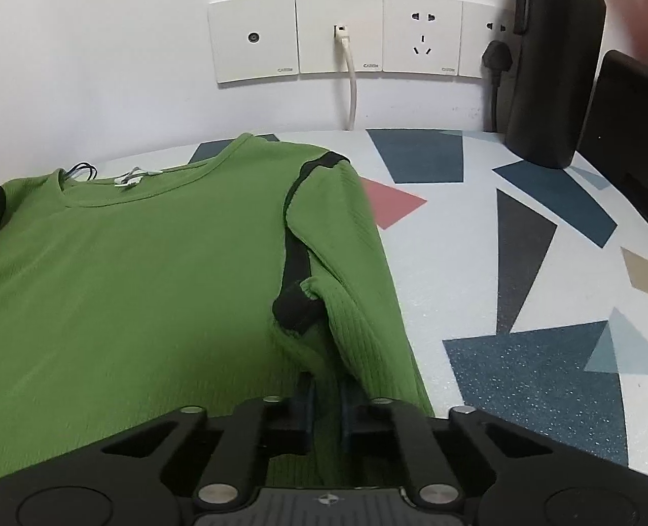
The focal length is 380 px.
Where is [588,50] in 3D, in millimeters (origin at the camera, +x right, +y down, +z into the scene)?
(243, -207, 246)

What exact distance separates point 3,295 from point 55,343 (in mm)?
83

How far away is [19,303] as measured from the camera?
0.19 meters

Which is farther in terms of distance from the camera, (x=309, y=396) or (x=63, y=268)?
(x=63, y=268)

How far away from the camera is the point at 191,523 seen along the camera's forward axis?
46 mm

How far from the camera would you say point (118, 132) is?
1.208ft

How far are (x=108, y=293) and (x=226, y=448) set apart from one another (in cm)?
16.5

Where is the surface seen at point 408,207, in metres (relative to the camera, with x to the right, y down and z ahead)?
(0.062, -0.042, 0.273)

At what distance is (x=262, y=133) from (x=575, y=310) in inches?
13.42

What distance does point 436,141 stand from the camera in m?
0.36

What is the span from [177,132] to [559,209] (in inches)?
15.27

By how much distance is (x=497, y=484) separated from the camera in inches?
2.07

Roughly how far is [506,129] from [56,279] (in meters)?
0.46

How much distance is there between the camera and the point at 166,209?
252 mm

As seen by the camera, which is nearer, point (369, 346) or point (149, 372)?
point (369, 346)

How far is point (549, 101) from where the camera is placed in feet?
0.96

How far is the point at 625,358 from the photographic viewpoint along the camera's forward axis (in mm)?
166

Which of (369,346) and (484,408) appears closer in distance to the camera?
(369,346)

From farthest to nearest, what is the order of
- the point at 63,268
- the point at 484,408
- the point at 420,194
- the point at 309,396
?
the point at 420,194 → the point at 63,268 → the point at 484,408 → the point at 309,396

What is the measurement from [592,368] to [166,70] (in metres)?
0.44

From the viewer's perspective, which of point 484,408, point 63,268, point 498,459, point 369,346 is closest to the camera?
point 498,459

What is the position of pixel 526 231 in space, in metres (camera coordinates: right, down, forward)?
(0.150, -0.026, 0.252)

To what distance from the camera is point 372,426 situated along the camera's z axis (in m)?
0.09
